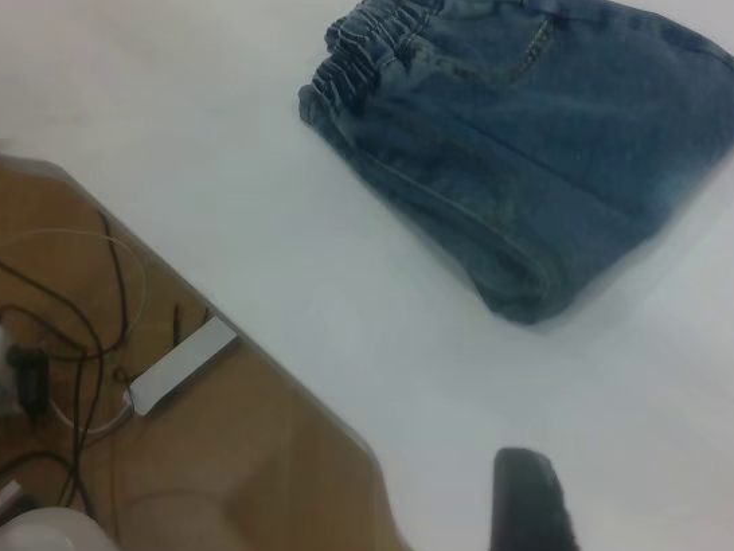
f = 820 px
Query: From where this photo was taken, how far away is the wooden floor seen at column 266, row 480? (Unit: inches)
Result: 55.5
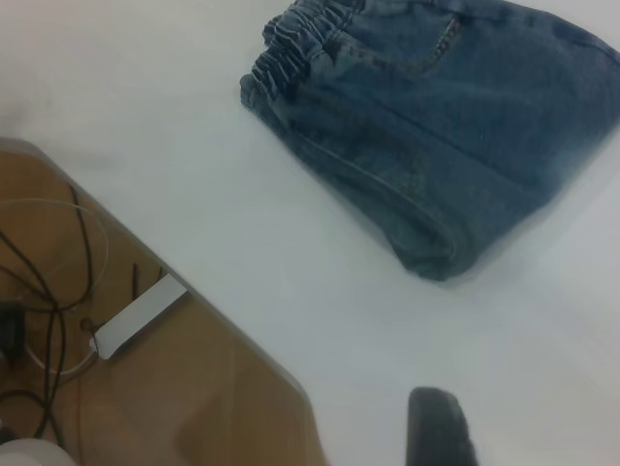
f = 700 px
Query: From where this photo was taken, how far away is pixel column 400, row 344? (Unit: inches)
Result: 18.4
